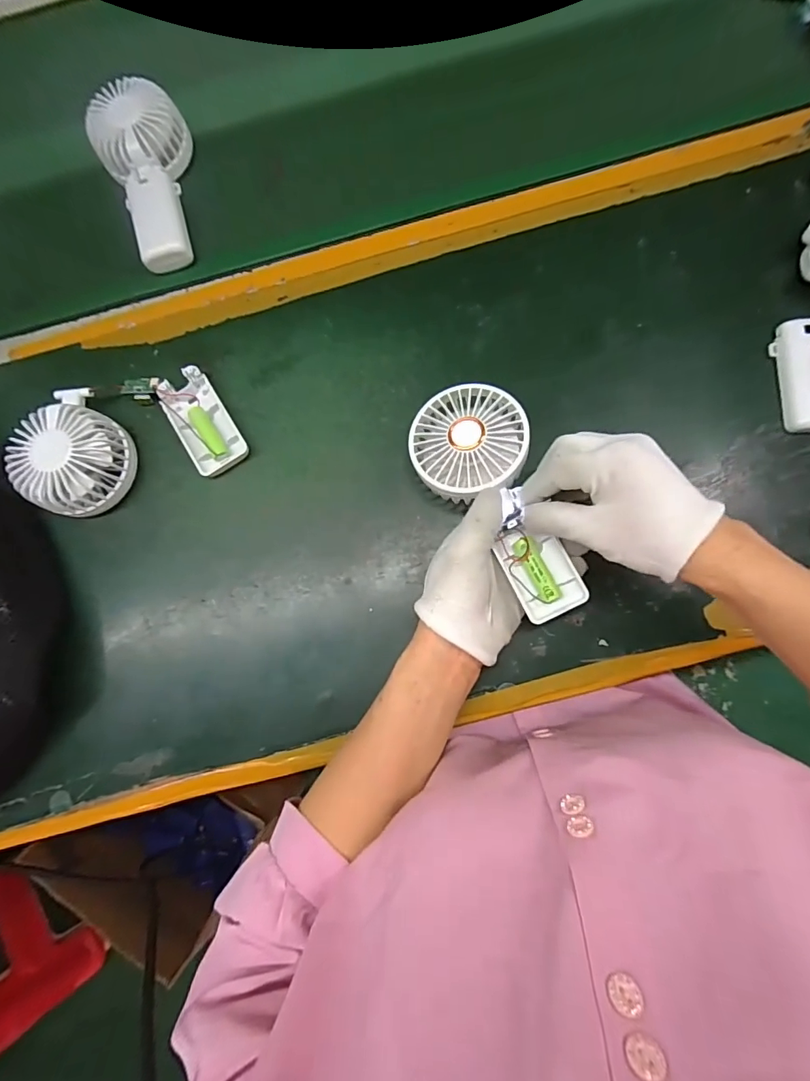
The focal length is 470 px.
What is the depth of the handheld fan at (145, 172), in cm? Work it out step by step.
Opposite edges: (111, 81), (191, 265)
Actual size ≈ 18.6 cm
Size in the image = √((191 − 111)² + (265 − 81)²) = 201 px
Distance = focal length × actual size ÷ size in the image = 470 × 18.6 ÷ 201 = 43.5 cm
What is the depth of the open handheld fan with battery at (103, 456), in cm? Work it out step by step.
Opposite edges: (7, 477), (224, 405)
Actual size ≈ 18.9 cm
Size in the image = √((224 − 7)² + (477 − 405)²) = 229 px
Distance = focal length × actual size ÷ size in the image = 470 × 18.9 ÷ 229 = 38.8 cm
